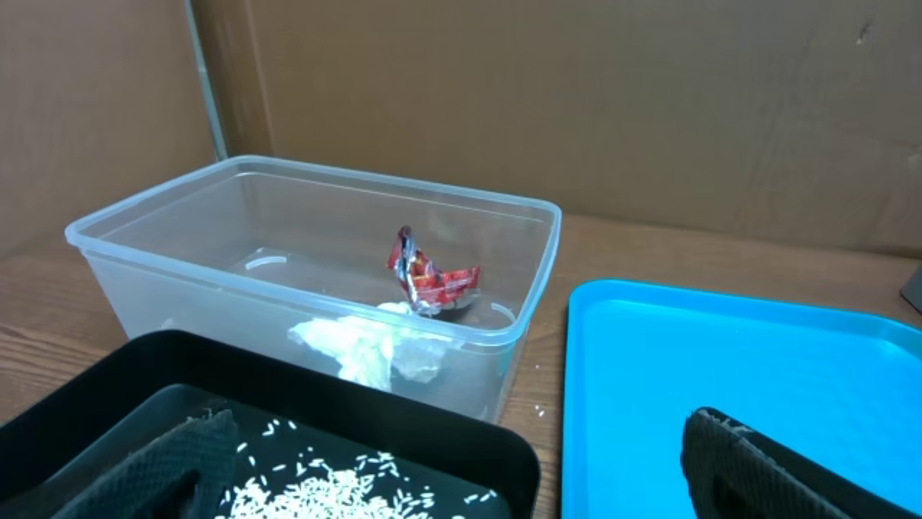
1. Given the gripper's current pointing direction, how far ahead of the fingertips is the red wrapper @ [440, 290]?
About 22.9 centimeters along the axis.
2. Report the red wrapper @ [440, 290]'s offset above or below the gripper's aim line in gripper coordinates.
You'd move 10.0 centimeters down.
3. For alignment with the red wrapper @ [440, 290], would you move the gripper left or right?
left
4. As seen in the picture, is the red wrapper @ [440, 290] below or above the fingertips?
In the picture, the red wrapper @ [440, 290] is above the fingertips.
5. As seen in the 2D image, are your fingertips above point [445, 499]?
Yes.
